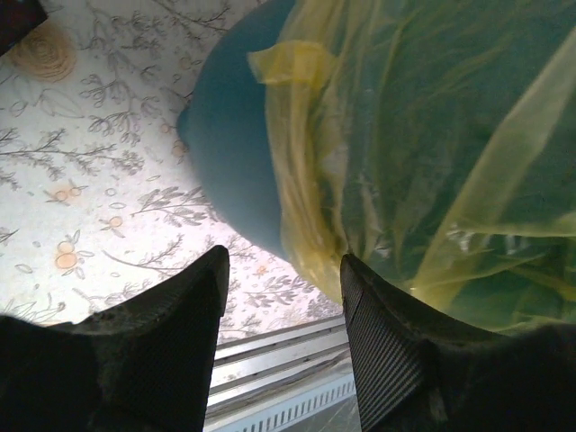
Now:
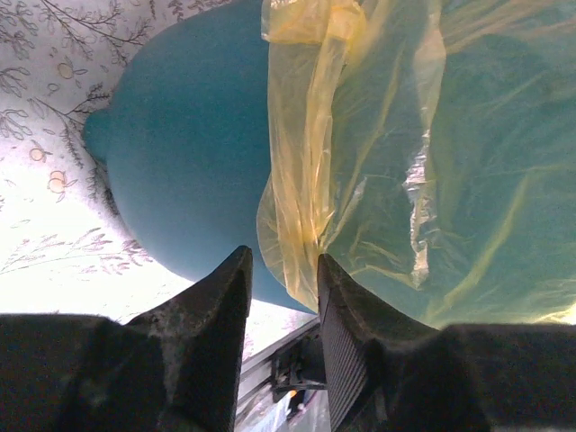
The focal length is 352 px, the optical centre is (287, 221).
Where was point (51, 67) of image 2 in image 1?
[176, 61]
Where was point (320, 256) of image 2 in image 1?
moved
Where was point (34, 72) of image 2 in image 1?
[164, 67]
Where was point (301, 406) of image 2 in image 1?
hidden
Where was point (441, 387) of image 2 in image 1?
on the gripper
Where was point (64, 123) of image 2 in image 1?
[184, 104]
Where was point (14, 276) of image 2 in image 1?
[150, 215]
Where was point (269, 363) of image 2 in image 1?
hidden
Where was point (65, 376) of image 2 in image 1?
on the gripper
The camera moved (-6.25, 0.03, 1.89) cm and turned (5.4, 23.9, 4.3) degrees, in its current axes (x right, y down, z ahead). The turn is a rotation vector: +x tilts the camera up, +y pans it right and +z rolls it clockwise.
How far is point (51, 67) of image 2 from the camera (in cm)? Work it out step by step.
Same point in image 1: (176, 61)
Lens distortion: small
With the camera's turn undone = (176, 61) rotated by (-5.4, -23.9, -4.3) degrees = (-28, 80)
Parallax in x = -28 − 51 = -79 px
Pixels from centre = -28 − 287 = -315 px
Depth = (focal length × move right − pixels from centre × move ahead) / parallax = (352 × (-6.25) − (-315) × 1.89) / (-79) = (-2200 − (-595.35)) / (-79) = -1604.65 / (-79) = 20.3 cm
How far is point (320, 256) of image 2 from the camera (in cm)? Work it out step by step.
Same point in image 1: it moved, so can't triangulate
Estimated depth ≈ 13.9 cm
